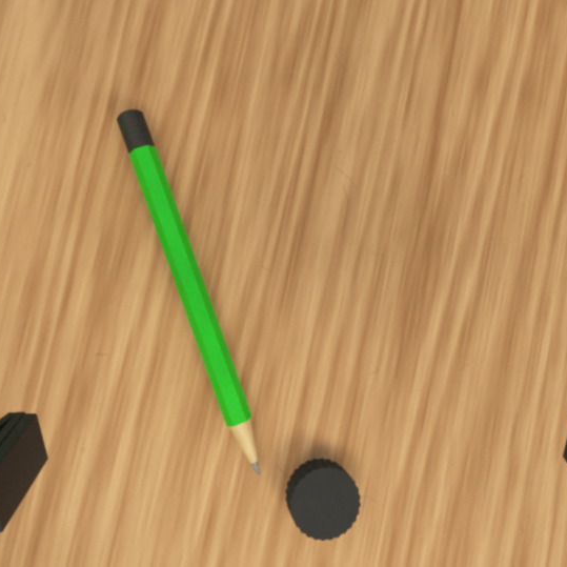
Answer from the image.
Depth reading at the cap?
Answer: 20 centimeters
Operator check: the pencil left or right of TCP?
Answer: Left
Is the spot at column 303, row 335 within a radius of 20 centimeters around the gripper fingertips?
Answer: Yes
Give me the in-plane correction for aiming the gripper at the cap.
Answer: Right 1 centimeter, down 9 centimeters
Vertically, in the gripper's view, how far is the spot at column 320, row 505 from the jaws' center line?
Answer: Down 10 centimeters
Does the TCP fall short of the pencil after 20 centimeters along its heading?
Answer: No
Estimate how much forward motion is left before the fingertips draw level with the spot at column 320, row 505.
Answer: 7 centimeters
